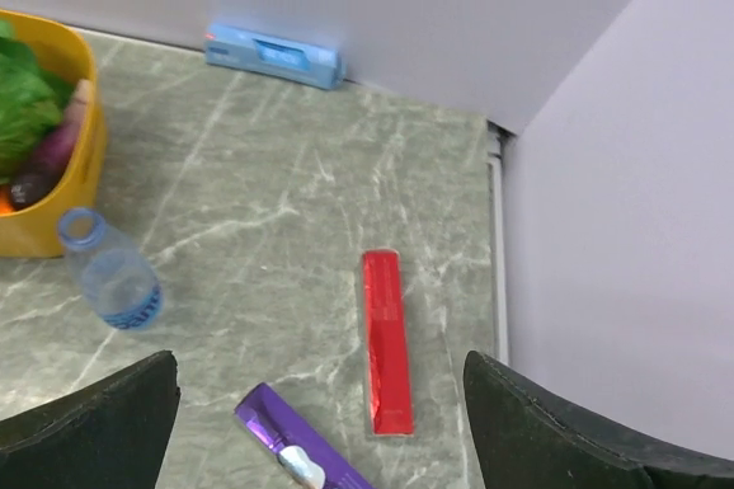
Tell me the width of the bottle in the real world. Report lengths in millimeters.
=> around 54 mm
i need the depth for the yellow basket
Report lengths in millimeters.
=> around 427 mm
